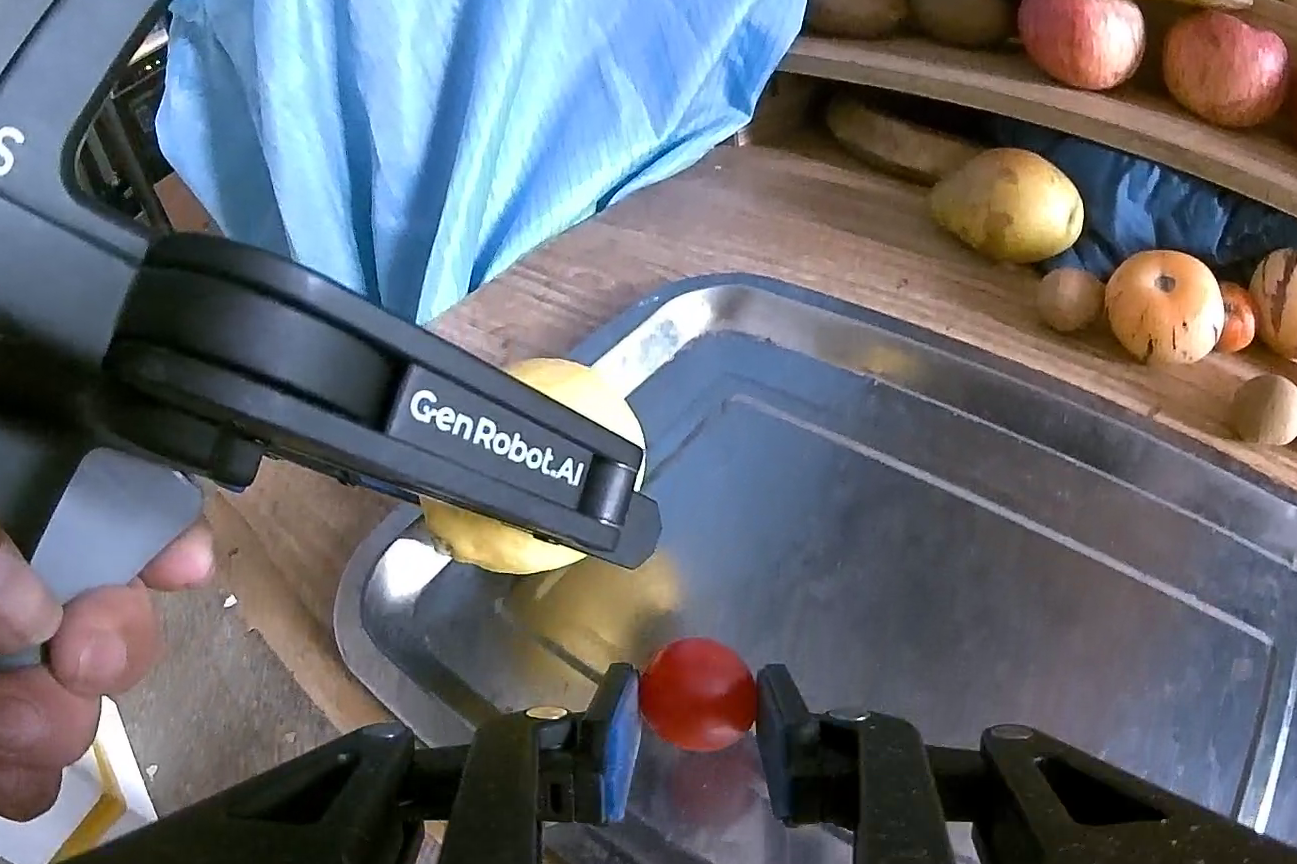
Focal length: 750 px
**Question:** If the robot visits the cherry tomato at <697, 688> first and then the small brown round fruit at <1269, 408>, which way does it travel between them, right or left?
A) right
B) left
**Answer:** A

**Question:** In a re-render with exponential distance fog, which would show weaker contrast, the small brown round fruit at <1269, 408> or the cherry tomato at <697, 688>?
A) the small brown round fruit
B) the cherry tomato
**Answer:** A

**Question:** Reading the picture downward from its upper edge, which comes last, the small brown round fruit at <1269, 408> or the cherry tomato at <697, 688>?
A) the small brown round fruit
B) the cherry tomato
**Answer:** B

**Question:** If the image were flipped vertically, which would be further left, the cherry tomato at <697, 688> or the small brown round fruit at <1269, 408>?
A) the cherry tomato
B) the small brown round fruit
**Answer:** A

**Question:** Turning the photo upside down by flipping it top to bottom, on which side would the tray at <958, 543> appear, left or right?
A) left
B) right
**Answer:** B

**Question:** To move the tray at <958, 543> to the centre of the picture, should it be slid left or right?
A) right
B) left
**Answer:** B

